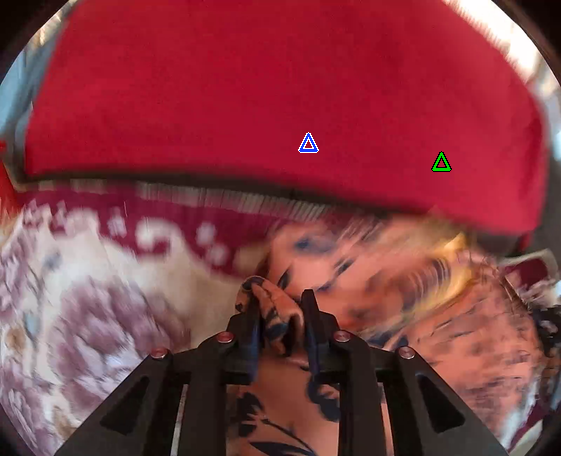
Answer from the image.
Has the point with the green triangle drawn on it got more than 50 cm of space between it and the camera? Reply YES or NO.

NO

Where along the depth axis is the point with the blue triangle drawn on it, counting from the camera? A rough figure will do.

24 cm

